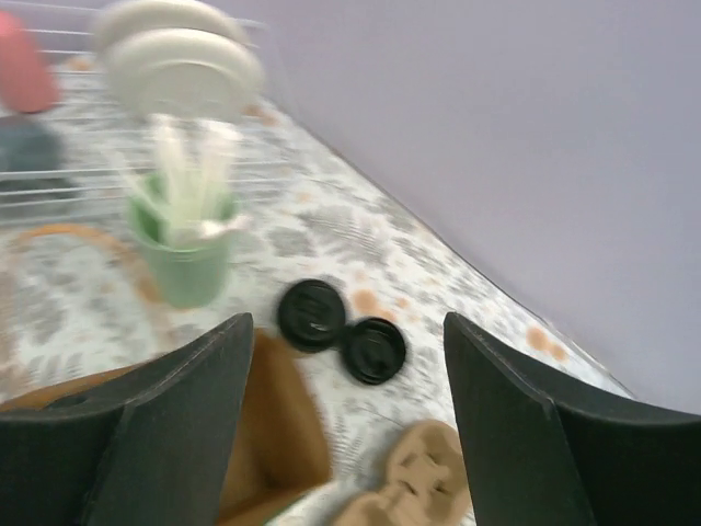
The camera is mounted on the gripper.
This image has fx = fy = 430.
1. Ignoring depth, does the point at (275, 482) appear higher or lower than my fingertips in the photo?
Lower
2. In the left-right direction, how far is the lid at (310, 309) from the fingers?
46 millimeters left
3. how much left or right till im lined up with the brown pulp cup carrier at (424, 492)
89 millimeters right
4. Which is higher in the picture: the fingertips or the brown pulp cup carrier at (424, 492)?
The fingertips
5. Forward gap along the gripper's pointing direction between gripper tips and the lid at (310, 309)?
Approx. 198 millimeters
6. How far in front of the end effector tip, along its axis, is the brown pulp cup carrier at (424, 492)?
Approx. 43 millimeters
